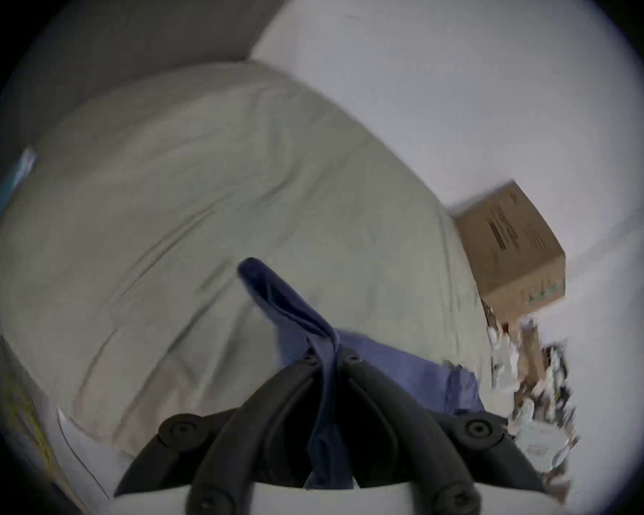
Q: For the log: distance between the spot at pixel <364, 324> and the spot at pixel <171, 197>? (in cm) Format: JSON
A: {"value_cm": 32.0}
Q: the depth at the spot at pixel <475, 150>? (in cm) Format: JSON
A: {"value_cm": 80.1}
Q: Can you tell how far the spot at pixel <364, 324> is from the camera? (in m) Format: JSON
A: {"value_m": 0.296}
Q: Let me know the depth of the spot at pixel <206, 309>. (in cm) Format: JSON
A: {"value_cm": 18.6}
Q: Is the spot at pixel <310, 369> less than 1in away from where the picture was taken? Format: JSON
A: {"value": false}
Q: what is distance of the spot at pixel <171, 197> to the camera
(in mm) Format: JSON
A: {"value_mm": 209}
